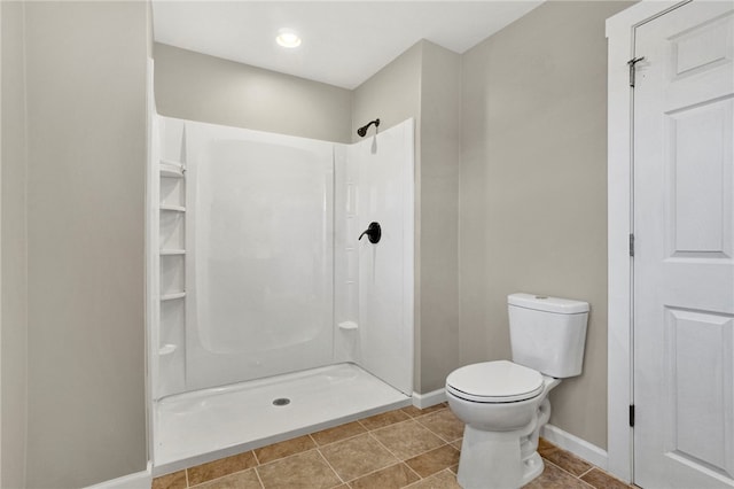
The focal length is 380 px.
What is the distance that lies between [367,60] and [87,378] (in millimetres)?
2400

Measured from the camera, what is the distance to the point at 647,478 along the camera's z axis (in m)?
1.55

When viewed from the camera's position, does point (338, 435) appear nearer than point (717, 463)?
No

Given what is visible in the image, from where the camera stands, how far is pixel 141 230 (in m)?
1.57

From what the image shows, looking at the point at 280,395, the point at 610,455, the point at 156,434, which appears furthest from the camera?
the point at 280,395

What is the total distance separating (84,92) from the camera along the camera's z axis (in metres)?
1.46

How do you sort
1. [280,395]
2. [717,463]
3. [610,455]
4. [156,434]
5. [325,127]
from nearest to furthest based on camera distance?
[717,463]
[610,455]
[156,434]
[280,395]
[325,127]

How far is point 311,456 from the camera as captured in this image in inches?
72.1

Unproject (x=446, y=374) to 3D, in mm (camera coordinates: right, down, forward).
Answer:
(517, 844, 2467)

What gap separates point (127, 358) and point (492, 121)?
7.29 feet

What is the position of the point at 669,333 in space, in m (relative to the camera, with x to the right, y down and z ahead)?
(1.18, 0.35, 1.49)

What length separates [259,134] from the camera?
2695mm

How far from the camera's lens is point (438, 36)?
7.62 ft

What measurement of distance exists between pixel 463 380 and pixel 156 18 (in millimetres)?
2540

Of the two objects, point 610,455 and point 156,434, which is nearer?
point 610,455

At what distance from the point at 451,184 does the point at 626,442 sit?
1603mm

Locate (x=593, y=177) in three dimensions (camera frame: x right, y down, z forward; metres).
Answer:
(1.04, -0.31, 1.75)

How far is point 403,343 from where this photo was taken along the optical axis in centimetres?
248

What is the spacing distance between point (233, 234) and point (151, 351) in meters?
1.03

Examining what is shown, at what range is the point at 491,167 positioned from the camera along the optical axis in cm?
228

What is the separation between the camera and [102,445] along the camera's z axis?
150cm

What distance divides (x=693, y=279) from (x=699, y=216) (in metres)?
0.23

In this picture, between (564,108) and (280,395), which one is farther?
(280,395)
